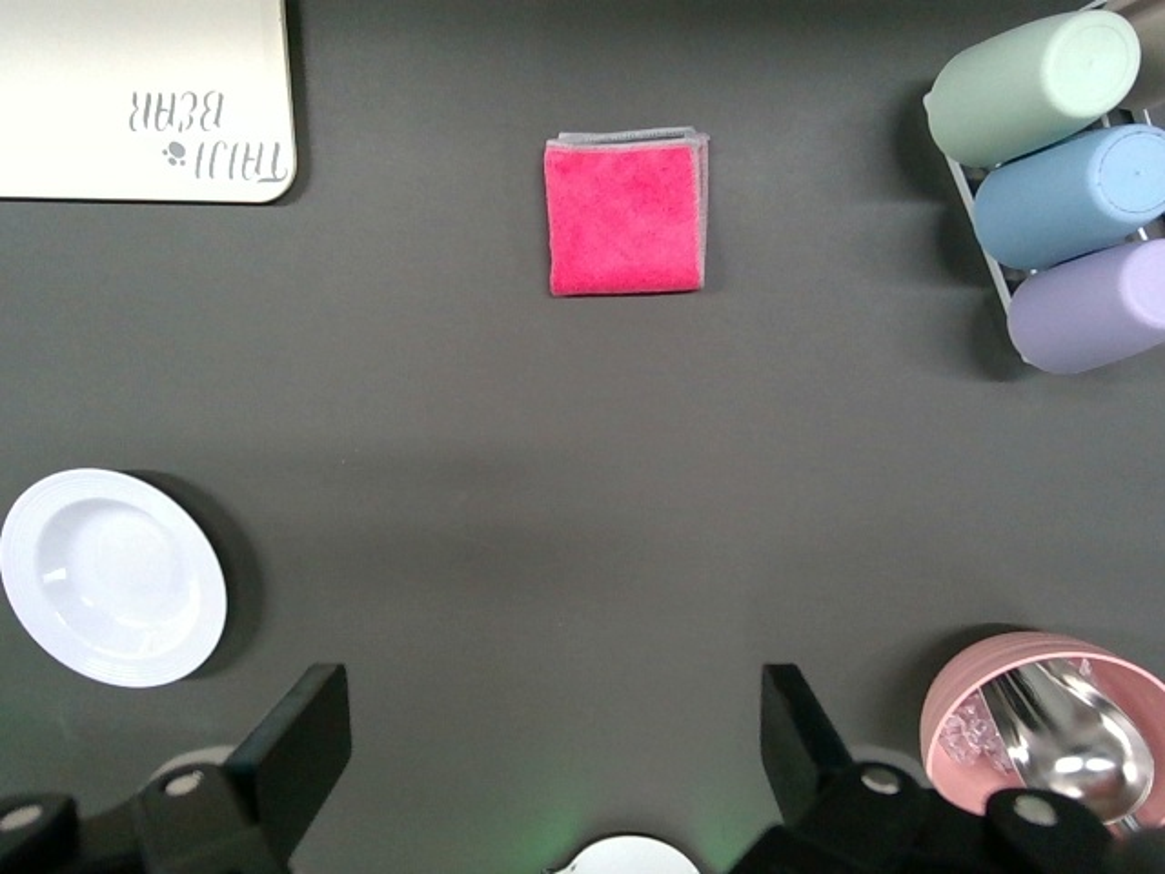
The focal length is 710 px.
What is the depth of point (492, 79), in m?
0.54
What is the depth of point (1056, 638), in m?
0.55
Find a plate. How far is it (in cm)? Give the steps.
Pixel: (111, 572)
Endpoints: (25, 491), (199, 665)
Size in pixels = √((199 − 25)² + (665 − 491)²) = 246 px
Physical size ≈ 22.1 cm
Depth = focal length × physical size / size in pixels = 710 × 22.1 / 246 = 63.8 cm
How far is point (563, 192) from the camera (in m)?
0.54
